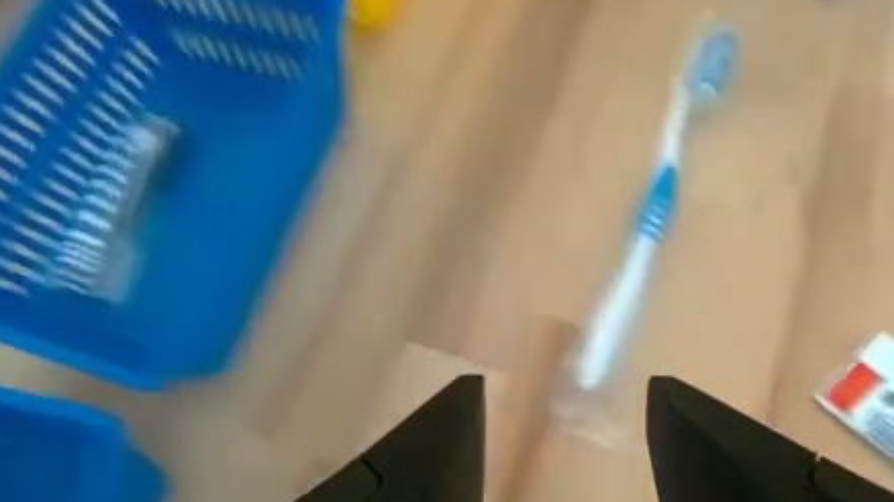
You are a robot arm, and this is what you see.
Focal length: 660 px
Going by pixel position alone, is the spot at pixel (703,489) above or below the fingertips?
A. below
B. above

A

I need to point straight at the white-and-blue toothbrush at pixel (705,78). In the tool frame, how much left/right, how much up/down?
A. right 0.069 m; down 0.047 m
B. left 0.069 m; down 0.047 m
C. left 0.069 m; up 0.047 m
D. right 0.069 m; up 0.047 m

D

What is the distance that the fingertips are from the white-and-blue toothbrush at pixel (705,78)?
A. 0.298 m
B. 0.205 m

B

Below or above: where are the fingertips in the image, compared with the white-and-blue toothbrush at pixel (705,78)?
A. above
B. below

B

